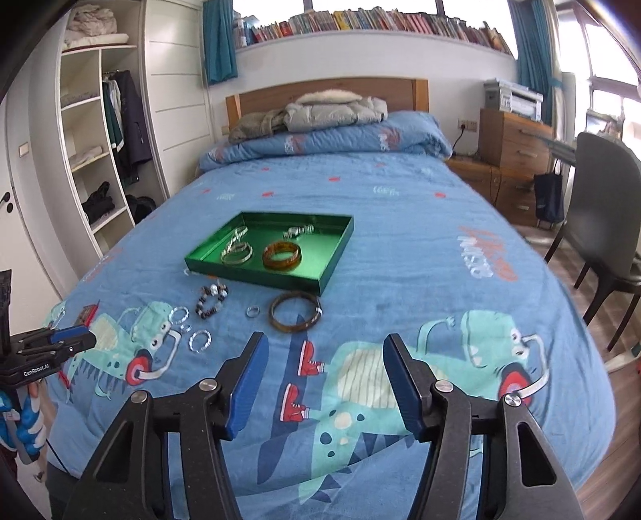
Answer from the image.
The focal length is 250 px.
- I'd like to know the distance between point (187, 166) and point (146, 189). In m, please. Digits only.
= 0.367
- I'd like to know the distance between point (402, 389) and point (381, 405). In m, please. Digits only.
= 0.189
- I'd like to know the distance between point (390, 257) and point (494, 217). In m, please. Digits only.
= 0.421
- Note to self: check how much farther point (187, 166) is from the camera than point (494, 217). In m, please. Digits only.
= 0.949
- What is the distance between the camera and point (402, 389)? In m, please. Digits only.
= 0.082
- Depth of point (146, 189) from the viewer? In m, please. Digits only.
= 1.373
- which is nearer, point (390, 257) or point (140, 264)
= point (390, 257)
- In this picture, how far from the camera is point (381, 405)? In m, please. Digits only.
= 0.238
